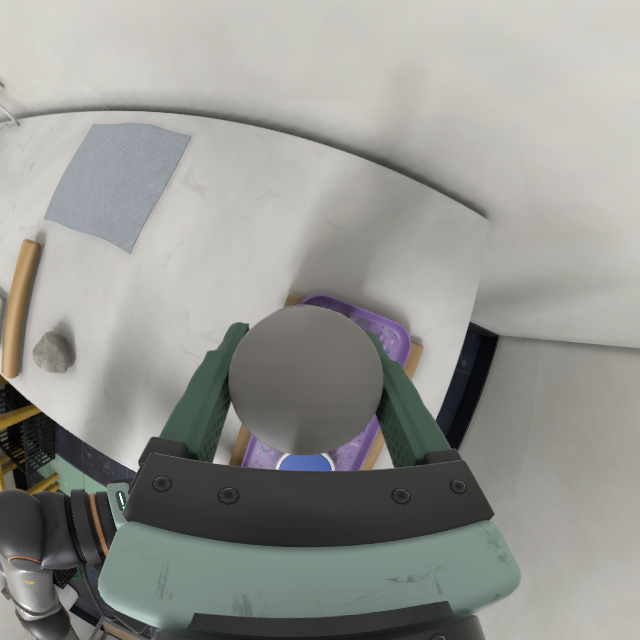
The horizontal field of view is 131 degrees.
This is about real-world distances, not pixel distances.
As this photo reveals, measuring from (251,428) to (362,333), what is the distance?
0.057 meters

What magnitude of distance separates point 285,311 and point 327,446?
0.056 m

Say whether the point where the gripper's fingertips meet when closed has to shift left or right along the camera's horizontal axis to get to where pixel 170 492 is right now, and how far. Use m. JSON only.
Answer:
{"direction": "left", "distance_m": 0.021}

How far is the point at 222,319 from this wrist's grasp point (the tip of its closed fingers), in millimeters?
137

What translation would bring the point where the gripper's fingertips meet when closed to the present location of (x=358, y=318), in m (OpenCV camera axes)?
(0.047, -0.013, 0.101)

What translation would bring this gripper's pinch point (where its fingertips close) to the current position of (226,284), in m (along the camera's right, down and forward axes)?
(-0.084, -0.048, 0.104)

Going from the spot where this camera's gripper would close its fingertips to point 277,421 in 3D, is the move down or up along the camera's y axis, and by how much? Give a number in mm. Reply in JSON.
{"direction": "down", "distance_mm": 28}

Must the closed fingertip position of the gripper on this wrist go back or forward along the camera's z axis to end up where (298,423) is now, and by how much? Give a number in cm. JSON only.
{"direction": "back", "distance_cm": 6.4}

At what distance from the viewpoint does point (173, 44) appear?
0.489ft

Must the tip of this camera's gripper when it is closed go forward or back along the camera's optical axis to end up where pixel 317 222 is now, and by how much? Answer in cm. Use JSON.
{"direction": "forward", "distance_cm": 11.1}

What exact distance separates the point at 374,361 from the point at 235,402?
5.6 cm

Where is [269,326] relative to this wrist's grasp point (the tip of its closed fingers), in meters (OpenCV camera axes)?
(-0.008, -0.009, -0.065)

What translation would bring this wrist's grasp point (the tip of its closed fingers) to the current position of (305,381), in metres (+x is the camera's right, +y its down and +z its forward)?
(0.005, 0.011, -0.064)

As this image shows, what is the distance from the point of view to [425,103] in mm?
179

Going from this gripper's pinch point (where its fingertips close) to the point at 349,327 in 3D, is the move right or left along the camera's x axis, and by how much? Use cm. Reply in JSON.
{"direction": "right", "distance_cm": 2.1}

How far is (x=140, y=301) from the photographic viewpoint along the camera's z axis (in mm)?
262

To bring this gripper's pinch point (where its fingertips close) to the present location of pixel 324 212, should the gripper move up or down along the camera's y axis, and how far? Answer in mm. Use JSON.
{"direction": "up", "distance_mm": 124}

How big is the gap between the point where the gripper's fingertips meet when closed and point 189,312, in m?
0.161

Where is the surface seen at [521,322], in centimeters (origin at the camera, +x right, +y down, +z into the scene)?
(62.5, 0.8, 71.5)

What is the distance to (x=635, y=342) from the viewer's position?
372mm
